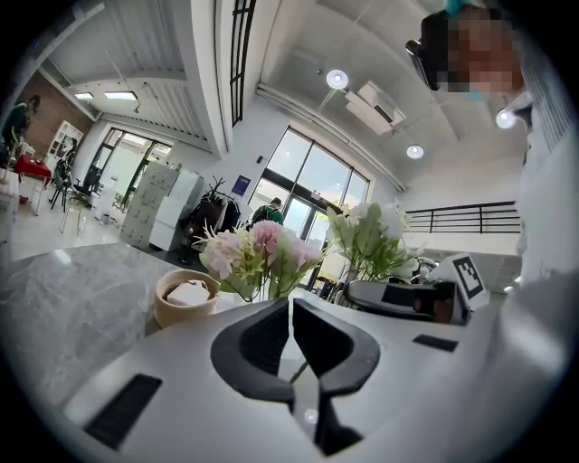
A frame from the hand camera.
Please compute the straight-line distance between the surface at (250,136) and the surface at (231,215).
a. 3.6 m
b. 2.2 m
b
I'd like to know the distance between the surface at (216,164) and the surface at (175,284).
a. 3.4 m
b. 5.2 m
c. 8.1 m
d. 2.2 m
a
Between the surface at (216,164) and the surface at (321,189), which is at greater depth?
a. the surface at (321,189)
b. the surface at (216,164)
a
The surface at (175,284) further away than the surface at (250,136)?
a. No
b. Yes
a
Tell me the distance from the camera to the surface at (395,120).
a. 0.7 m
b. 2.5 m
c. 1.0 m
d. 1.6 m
b
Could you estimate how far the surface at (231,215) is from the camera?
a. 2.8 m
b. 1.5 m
a
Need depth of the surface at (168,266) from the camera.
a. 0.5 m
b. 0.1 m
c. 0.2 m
a
